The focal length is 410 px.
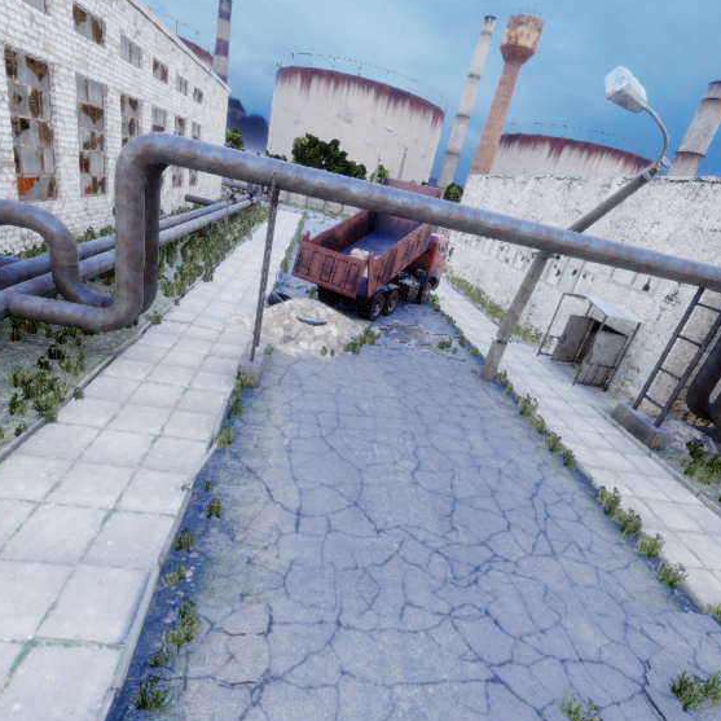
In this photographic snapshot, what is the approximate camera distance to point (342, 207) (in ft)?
219

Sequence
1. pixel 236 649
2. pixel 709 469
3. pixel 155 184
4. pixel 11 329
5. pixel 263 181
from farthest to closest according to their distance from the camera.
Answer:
1. pixel 709 469
2. pixel 11 329
3. pixel 155 184
4. pixel 263 181
5. pixel 236 649

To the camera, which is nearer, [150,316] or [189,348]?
[189,348]

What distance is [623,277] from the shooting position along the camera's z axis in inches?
1007

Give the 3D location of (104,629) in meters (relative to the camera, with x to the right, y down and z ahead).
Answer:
(-2.99, 3.14, 4.77)

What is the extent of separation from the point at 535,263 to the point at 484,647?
10591 mm

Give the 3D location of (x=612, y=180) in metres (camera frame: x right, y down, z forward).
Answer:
(11.04, -7.87, 18.34)

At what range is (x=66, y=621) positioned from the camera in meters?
4.73

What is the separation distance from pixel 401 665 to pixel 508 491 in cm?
484

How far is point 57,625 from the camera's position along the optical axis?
4671 mm

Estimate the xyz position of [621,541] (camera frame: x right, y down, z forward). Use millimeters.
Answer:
(5274, 3656, 8380)

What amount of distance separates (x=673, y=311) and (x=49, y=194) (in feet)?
84.6

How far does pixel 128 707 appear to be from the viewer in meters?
4.13

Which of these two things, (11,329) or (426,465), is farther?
(11,329)

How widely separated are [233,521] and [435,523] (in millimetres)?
3605

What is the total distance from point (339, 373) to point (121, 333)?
6.40 meters

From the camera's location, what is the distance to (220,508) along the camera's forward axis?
6525 mm

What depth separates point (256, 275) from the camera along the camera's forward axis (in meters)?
21.2

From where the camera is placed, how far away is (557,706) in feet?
16.9

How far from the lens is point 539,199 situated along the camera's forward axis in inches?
947

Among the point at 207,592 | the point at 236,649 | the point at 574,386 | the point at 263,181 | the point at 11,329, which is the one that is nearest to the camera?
the point at 236,649

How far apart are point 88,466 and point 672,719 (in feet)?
30.3

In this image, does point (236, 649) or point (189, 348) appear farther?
point (189, 348)
